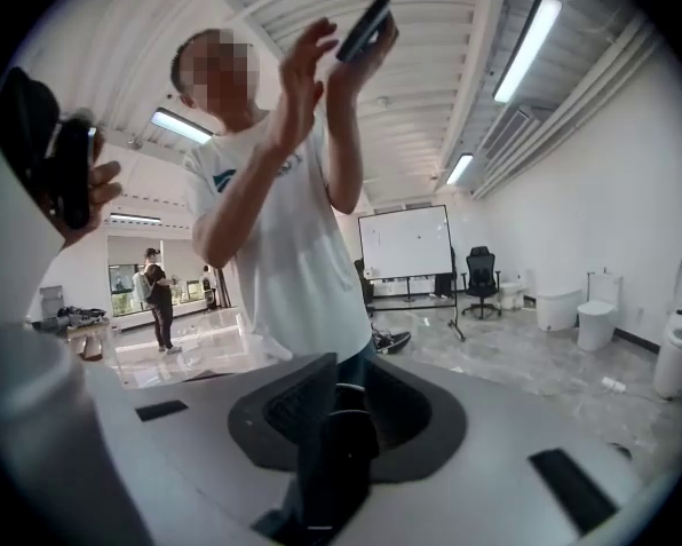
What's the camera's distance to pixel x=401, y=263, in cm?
It's roughly 223.1 cm from the lens.
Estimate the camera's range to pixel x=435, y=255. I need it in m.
Looks like 2.095 m.
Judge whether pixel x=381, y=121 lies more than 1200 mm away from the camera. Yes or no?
Yes.
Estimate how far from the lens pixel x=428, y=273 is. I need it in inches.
It's about 83.8 in away.
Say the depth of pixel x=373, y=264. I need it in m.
Roughly 2.337 m.
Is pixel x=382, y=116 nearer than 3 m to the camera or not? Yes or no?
Yes.
